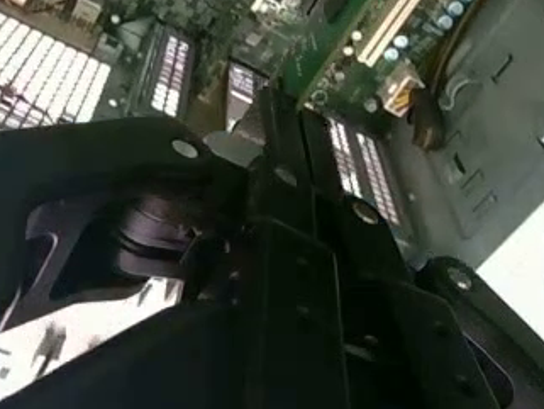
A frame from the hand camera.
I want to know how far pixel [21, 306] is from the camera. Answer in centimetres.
Looking through the camera, pixel [21, 306] is about 9.3 centimetres away.
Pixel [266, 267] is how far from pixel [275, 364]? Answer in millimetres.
The direct distance between pixel [275, 364] and pixel [266, 267] works out to 18 millimetres.
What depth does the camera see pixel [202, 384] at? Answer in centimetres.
Pixel [202, 384] has a depth from the camera of 7.8 centimetres.
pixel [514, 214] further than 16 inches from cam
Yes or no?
no
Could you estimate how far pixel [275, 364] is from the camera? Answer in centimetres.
The camera sees pixel [275, 364] at a depth of 7.7 centimetres.
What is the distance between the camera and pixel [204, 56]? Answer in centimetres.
Pixel [204, 56] is at a depth of 34.0 centimetres.
